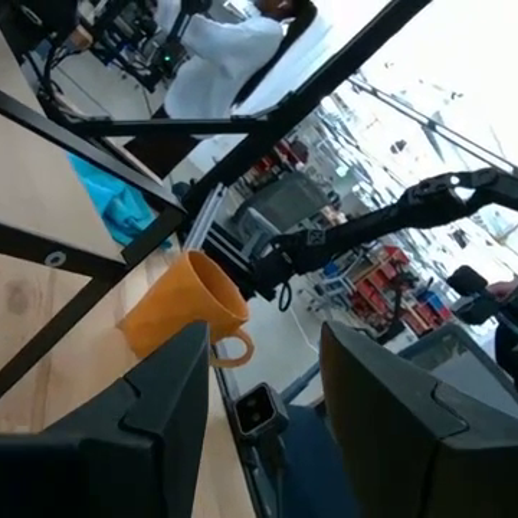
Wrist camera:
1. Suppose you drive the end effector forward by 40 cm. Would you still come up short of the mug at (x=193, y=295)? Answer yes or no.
no
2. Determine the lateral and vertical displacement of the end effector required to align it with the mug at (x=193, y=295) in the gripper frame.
left 44 mm / down 115 mm
